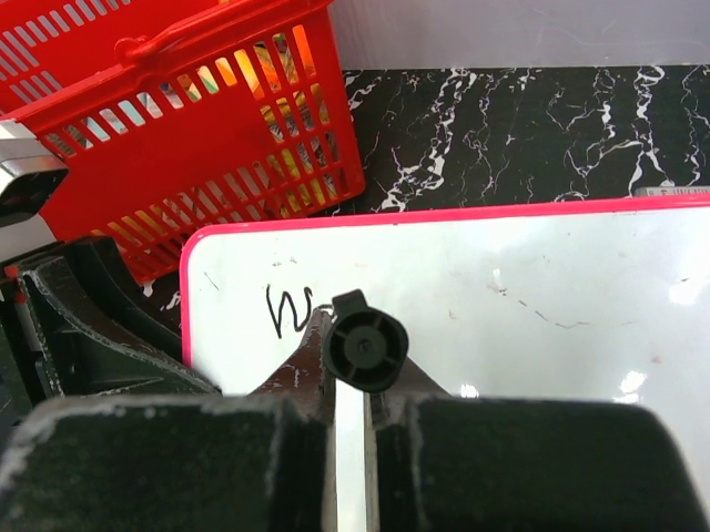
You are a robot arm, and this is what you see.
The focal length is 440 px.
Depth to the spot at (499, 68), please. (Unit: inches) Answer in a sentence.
The camera sees the spot at (499, 68) at a depth of 21.8 inches.
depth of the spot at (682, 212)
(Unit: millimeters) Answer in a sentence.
From the viewpoint of this photo, the spot at (682, 212) is 180 millimeters away.
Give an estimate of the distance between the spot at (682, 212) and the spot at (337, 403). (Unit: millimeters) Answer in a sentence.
A string stretched from the spot at (682, 212) to the spot at (337, 403) would measure 181 millimeters.
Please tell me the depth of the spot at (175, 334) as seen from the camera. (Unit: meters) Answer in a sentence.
The estimated depth of the spot at (175, 334) from the camera is 0.268 meters.
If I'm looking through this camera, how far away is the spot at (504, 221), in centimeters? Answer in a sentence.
The estimated depth of the spot at (504, 221) from the camera is 20.5 centimeters.
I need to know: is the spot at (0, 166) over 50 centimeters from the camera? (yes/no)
No
